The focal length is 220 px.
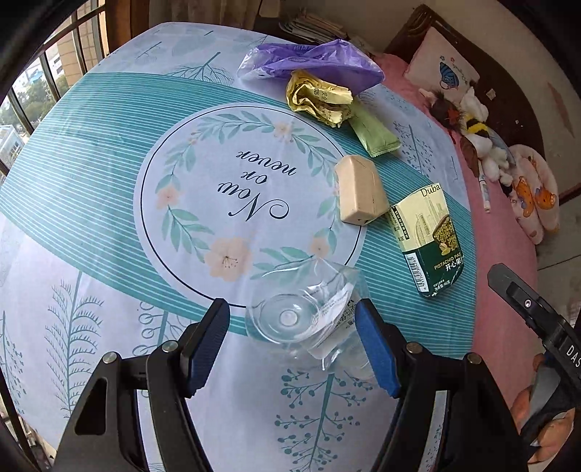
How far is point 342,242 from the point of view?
187 mm

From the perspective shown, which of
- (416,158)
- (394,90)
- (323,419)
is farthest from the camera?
(394,90)

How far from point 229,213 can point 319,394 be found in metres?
0.158

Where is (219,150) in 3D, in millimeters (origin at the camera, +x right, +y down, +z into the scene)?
(-61, -83, 176)

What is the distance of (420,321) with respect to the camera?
0.633 feet

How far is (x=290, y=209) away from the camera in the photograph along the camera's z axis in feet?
0.592

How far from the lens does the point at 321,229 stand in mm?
184

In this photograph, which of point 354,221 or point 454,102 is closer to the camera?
point 354,221

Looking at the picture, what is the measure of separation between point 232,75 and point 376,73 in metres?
0.169

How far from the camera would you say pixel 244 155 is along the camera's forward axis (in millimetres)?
182

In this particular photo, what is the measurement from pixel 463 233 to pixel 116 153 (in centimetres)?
44.3

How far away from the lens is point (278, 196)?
18.0 centimetres

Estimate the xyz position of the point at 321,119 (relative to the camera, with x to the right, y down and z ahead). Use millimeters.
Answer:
(35, -137, 215)

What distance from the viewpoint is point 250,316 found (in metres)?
0.149

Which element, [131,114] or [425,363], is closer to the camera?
[425,363]

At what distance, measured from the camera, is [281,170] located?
18.8 cm

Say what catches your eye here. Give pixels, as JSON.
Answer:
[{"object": "tablecloth", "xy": [91, 174]}, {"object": "crushed clear bottle", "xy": [309, 320]}]

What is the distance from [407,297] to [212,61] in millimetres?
368
